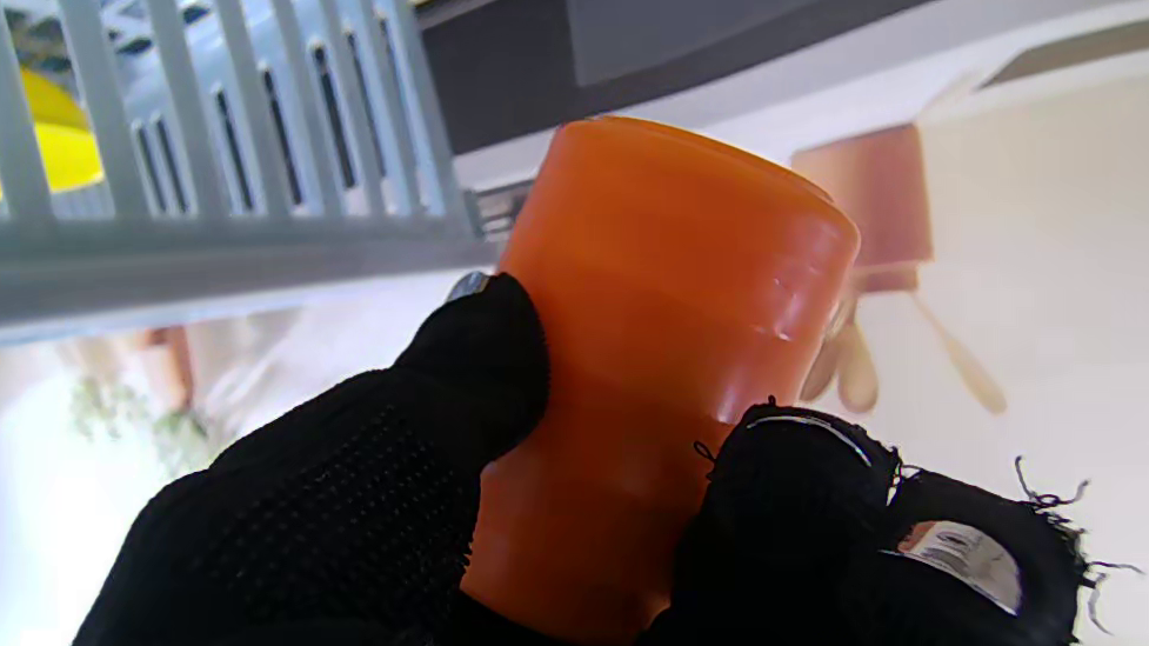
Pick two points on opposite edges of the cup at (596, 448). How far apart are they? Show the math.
Actual size ≈ 8.9 cm
Edge pixels: (521, 622), (728, 145)
Size in the image = √((728 - 521)² + (622 - 145)²) = 520 px
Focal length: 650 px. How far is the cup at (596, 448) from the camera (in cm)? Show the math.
Depth = focal length × actual size / size in the image = 650 × 8.9 / 520 = 11.1 cm
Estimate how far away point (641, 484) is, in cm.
11.1
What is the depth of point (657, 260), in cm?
10.4
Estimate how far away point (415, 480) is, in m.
0.079
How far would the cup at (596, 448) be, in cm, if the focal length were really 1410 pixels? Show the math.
Depth = focal length × actual size / size in the image = 1410 × 8.9 / 520 = 24.1 cm
